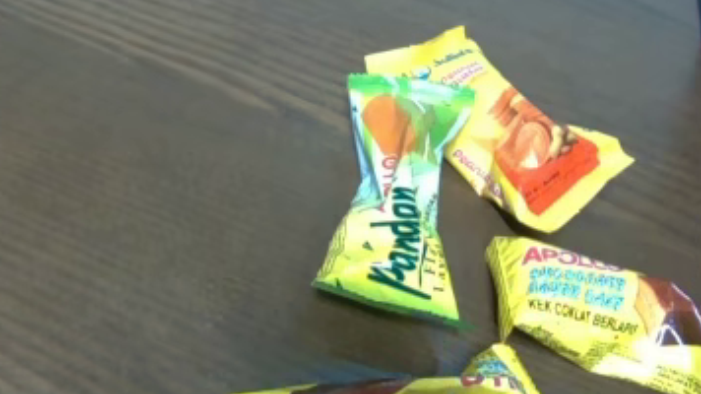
Using depth, how far is the spot at (302, 278) from the spot at (343, 111) (centimetres)?
Answer:
Approx. 10.7 cm.
What's the depth to the spot at (367, 69) (centimetres)?
Answer:
Approx. 33.5 cm.
What is the depth value of the spot at (302, 278) (centimetres)?
Answer:
Approx. 25.3 cm.
